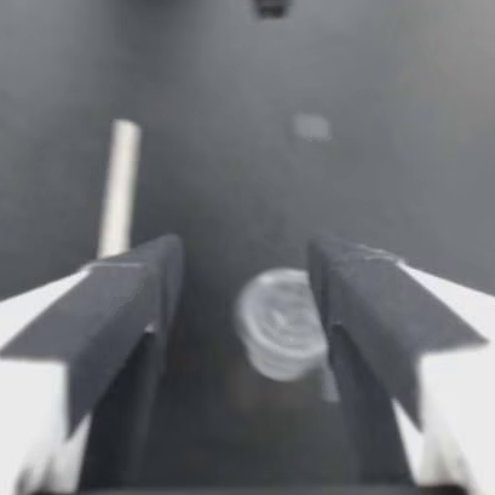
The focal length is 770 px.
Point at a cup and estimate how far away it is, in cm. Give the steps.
Location: (285, 322)
Endpoints: (263, 272), (293, 381)
Span in pixels = √((293 − 263)² + (381 − 272)²) = 113 px
Real span ≈ 4.8 cm
Depth = focal length × real span ÷ span in pixels = 770 × 4.8 ÷ 113 = 32.7 cm
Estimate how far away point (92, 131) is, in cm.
40.7
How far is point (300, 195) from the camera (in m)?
0.401
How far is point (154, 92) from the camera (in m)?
0.434
